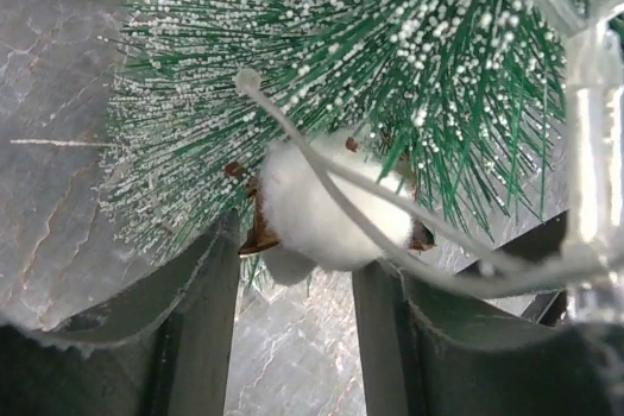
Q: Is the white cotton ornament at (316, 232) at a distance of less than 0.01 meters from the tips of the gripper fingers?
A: No.
